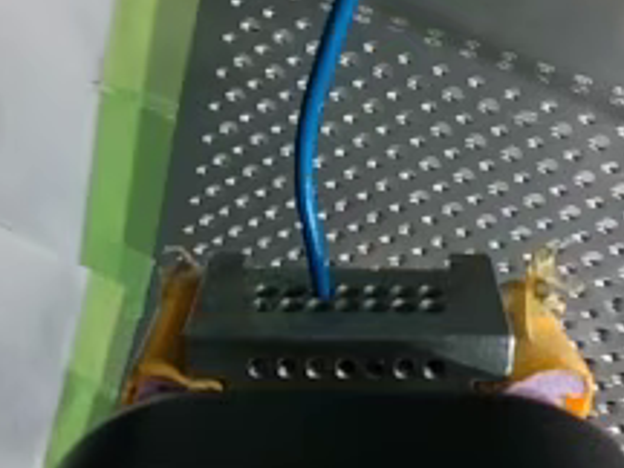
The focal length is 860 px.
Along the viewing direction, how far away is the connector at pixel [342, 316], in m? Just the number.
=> 0.113
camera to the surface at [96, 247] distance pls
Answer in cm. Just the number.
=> 57.0
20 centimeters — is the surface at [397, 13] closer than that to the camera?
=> No
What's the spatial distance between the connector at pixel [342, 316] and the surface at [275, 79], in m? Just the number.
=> 0.391
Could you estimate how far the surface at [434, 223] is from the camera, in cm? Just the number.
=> 48.8
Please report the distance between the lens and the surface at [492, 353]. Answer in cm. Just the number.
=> 11.0
